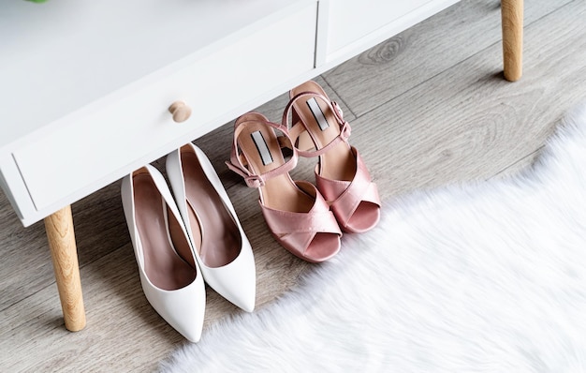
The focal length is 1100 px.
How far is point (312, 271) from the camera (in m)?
1.514
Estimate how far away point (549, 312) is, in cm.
148.8
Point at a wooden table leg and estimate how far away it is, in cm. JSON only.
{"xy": [66, 267], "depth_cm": 134.0}
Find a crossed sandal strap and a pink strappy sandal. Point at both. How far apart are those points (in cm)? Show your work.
Crossed sandal strap: at (349, 191), depth ≈ 150.5 cm
Pink strappy sandal: at (332, 157), depth ≈ 155.9 cm
Offset across the image ≈ 5.2 cm
Depth offset = 155.9 - 150.5 = 5.4 cm
Total distance = √(offset across the image² + depth offset²) = √(5.2² + 5.4²) = 7.5 cm
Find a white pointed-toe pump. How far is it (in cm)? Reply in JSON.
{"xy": [164, 251], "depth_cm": 149.1}
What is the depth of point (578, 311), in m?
1.488
